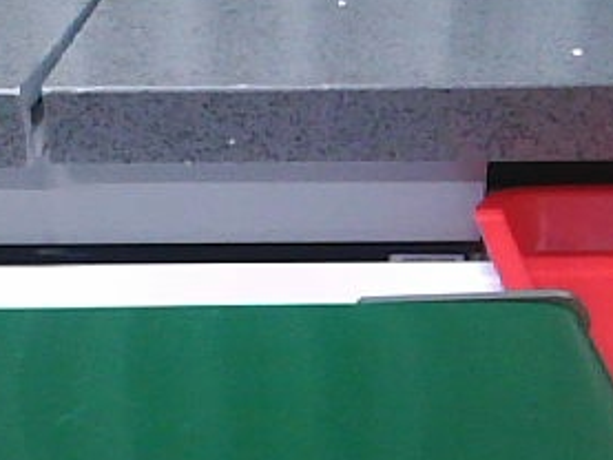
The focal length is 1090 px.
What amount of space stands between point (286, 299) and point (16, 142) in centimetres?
15.1

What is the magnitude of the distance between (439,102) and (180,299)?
0.511 ft

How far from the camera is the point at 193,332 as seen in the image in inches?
14.41

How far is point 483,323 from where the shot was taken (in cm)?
37.1

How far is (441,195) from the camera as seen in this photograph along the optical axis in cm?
56.2

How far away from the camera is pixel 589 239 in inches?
22.22

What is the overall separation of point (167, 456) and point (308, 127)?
25.6 cm

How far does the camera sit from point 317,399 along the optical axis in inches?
13.00

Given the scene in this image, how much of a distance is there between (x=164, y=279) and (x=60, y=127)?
0.091 m

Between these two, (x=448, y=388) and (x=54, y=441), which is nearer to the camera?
(x=54, y=441)

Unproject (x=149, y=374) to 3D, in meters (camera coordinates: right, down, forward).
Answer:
(-0.050, 0.046, 0.342)

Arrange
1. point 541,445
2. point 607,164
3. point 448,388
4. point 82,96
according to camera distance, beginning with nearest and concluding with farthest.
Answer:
1. point 541,445
2. point 448,388
3. point 82,96
4. point 607,164

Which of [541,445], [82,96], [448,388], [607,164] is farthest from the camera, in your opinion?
[607,164]

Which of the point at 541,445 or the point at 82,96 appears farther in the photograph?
the point at 82,96

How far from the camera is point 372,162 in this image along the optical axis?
0.540 meters

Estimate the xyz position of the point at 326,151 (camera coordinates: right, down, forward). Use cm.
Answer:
(0.9, -3.8, 53.5)

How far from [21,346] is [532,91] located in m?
0.279

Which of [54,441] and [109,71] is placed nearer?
[54,441]

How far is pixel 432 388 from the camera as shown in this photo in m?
0.337

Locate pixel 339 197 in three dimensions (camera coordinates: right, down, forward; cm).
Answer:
(1.7, -1.6, 56.3)

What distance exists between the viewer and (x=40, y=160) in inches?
21.15

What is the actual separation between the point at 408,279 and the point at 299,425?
0.790 ft

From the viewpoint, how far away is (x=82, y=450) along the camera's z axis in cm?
30.6
